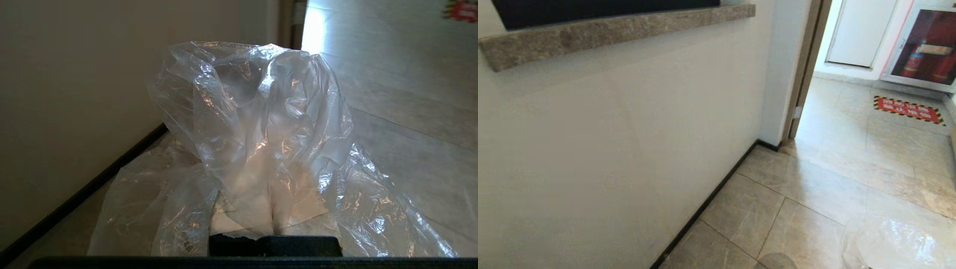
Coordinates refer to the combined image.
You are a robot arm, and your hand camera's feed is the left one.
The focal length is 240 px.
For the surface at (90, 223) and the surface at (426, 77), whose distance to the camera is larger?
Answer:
the surface at (426, 77)
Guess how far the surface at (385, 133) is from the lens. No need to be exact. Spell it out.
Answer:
ninety-eight centimetres
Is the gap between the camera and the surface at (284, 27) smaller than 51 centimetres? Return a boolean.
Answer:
false
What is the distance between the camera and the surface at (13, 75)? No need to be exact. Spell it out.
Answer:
fifty-eight centimetres
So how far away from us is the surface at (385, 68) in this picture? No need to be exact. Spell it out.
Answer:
one hundred twenty-eight centimetres
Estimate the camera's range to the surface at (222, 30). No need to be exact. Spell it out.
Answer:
one hundred twelve centimetres
